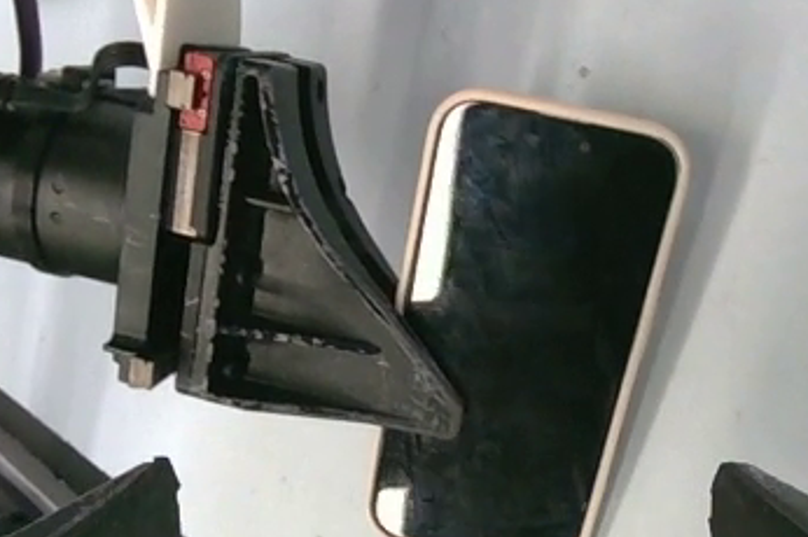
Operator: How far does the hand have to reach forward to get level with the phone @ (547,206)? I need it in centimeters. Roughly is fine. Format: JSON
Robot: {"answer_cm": 14}
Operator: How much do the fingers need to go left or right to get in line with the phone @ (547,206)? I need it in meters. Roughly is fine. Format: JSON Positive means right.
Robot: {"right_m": 0.03}
